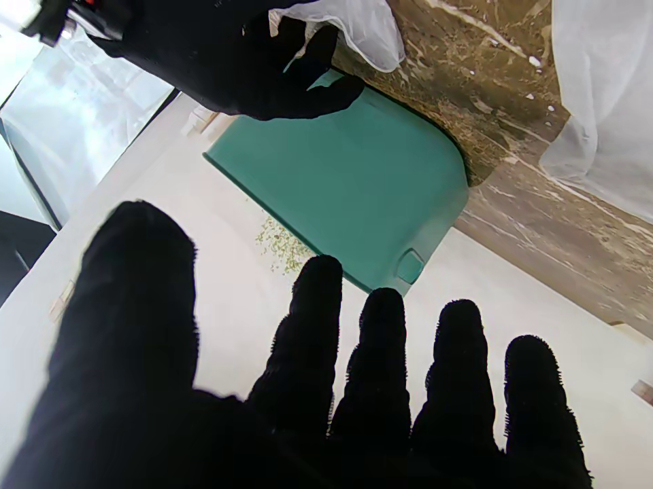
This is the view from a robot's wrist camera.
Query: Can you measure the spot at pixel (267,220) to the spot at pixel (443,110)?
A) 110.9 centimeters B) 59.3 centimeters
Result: B
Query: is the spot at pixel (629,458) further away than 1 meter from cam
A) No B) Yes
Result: A
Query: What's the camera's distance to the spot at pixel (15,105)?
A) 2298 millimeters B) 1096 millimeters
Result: A
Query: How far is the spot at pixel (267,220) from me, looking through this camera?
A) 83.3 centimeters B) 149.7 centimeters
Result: A
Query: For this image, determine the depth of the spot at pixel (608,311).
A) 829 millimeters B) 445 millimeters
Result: B
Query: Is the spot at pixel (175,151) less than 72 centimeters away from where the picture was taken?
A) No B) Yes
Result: A
